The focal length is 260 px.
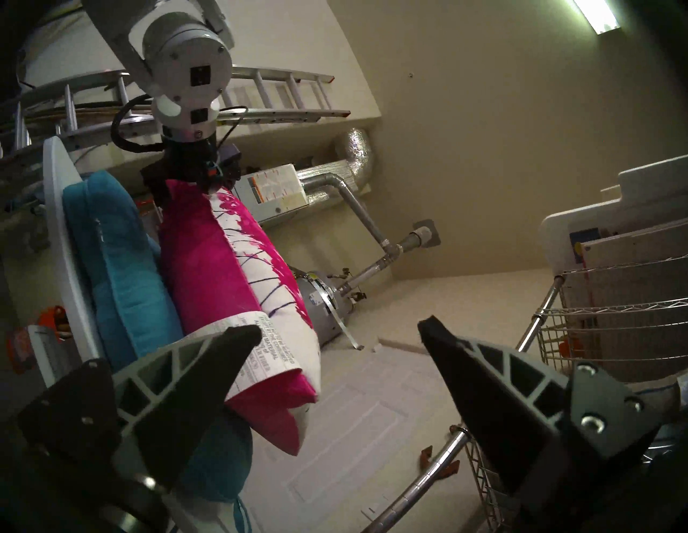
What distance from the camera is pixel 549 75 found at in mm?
1330

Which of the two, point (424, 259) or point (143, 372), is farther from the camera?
point (424, 259)

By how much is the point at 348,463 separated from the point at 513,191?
81.85 inches

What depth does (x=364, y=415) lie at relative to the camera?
4.297 ft

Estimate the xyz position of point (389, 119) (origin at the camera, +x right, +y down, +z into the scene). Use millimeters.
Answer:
(480, -1382, 2473)

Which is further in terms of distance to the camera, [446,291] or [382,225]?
[382,225]

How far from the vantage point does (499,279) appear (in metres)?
2.096

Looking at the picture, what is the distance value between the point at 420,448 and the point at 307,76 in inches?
102.12

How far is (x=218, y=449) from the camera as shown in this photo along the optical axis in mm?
247

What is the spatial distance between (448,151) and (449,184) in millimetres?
289

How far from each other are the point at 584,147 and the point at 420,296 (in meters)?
1.734

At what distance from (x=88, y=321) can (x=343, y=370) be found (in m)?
1.768

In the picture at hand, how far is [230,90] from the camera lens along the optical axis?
1.672 metres

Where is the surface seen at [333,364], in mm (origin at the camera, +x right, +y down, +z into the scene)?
(-49, 786, 1937)

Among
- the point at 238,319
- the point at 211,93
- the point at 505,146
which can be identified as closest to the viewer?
the point at 238,319

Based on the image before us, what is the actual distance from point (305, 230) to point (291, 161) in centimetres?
72.6

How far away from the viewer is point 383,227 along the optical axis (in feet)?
10.142

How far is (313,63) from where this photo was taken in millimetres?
2133

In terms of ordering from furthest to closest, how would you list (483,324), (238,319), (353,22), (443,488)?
(353,22) → (483,324) → (443,488) → (238,319)

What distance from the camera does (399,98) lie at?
2.298m

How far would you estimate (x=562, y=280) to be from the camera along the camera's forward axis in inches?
28.08

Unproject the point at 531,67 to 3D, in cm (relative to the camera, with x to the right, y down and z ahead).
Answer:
(126.3, -127.0, 139.4)

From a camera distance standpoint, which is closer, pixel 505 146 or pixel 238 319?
pixel 238 319
